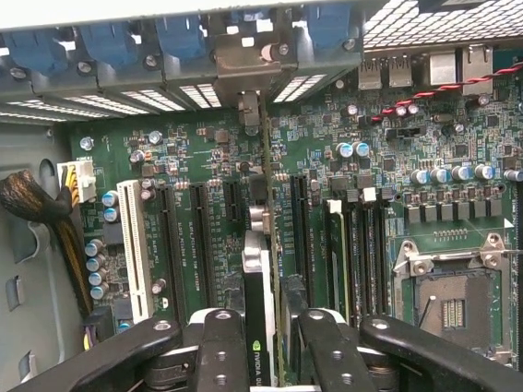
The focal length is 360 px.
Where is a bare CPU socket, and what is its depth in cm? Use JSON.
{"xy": [452, 302], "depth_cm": 23.4}
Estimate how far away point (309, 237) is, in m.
0.225
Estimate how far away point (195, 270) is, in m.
0.230
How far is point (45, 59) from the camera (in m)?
0.101
